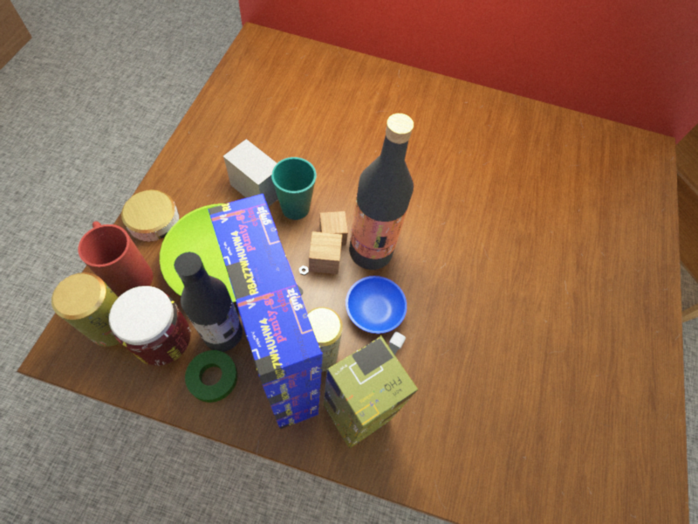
how far point [35, 329] from the can at pixel [149, 215]
[meters] Just the number.
0.897

Could you tell me how far apart the box at pixel [270, 308] and the cup at pixel [294, 180] really are in meters? Just the number.
0.426

distance camera the cup at pixel [294, 180]
[meters] Just the number.
0.808

